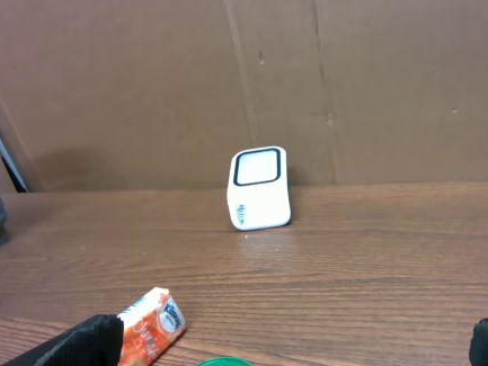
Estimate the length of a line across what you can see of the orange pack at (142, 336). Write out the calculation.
Real size ≈ 5.6 cm
Endpoints: (120, 313), (161, 355)
Size in pixels = √((161 − 120)² + (355 − 313)²) = 59 px
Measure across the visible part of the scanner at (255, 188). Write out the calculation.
Real size ≈ 9.1 cm
Endpoints: (227, 191), (288, 185)
Size in pixels = √((288 − 227)² + (191 − 185)²) = 61 px
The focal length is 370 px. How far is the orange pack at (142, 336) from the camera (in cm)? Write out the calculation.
Depth = focal length × real size / size in pixels = 370 × 5.6 / 59 = 35.1 cm
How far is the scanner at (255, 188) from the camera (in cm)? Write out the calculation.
Depth = focal length × real size / size in pixels = 370 × 9.1 / 61 = 55.2 cm
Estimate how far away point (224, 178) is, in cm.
72.5
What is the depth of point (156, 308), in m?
0.339
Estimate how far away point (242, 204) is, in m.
0.526
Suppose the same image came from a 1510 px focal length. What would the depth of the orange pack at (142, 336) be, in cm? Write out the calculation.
Depth = focal length × real size / size in pixels = 1510 × 5.6 / 59 = 143.3 cm
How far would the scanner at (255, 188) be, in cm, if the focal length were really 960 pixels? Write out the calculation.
Depth = focal length × real size / size in pixels = 960 × 9.1 / 61 = 143.2 cm
